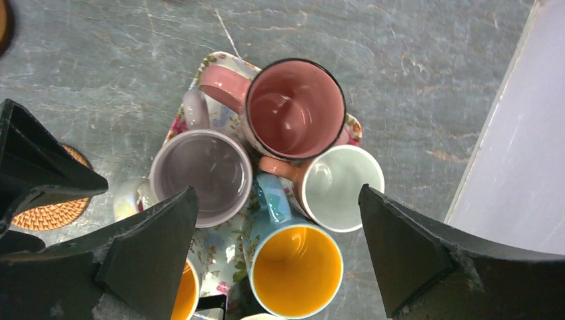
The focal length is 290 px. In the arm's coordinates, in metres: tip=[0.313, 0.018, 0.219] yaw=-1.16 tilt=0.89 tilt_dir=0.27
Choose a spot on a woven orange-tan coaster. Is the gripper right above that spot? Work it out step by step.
Woven orange-tan coaster: pixel (44, 218)
Going straight down, the gripper lands at: (254, 176)
Gap right in the picture ≈ -0.226 m
Gap up in the picture ≈ -0.049 m
Picture right, in the arm's axes = (cos(yaw), sin(yaw)) = (cos(-1.16), sin(-1.16)) = (0.399, -0.917)
Picture up, in the arm's axes = (-sin(yaw), cos(yaw)) = (0.917, 0.399)
Move = gap right × picture right + gap up × picture up = -0.226 × (0.399, -0.917) + (-0.049) × (0.917, 0.399) = (-0.135, 0.188) m
New position = tip + move = (0.313, 0.018) + (-0.135, 0.188) = (0.178, 0.206) m
Distance to move = √((-0.135)² + 0.188²) = 0.231 m
Lined up (within 0.02 m)? 0.231 ≥ 0.02, so no
